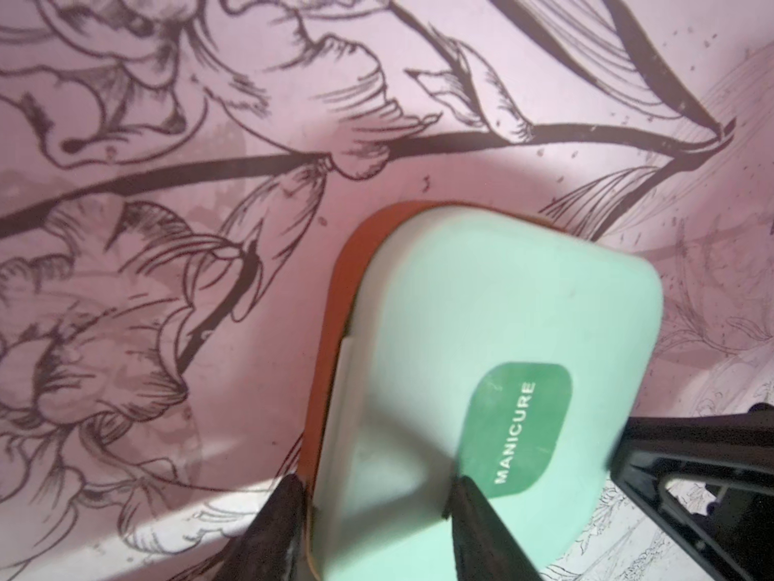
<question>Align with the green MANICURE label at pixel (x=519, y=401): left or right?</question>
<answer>Right</answer>
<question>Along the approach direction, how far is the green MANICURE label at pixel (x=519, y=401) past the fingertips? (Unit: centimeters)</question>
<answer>1.1 cm</answer>
